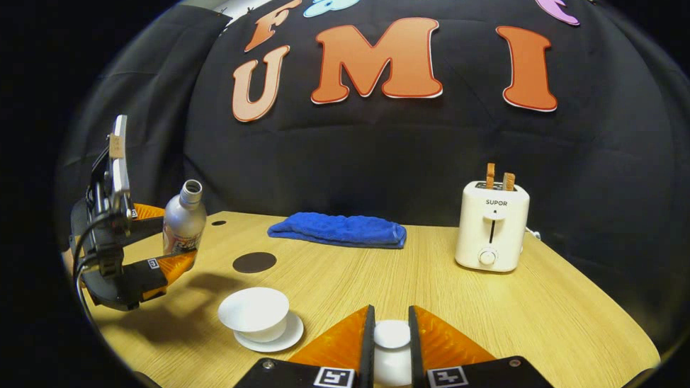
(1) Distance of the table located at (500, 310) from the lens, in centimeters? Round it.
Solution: 21 centimeters
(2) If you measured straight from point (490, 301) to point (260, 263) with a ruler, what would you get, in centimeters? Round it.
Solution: 39 centimeters
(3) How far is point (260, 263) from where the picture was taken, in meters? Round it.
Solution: 0.40 meters
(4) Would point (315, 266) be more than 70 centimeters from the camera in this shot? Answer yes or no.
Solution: no
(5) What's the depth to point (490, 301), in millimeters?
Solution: 234 millimeters
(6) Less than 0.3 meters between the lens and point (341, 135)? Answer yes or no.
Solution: no
